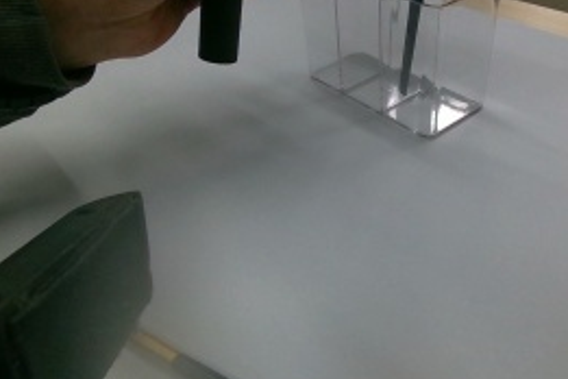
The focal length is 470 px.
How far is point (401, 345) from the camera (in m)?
0.194
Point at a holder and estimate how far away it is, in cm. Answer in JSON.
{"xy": [397, 44], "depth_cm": 28.0}
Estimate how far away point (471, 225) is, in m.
0.242
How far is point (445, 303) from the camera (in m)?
0.207
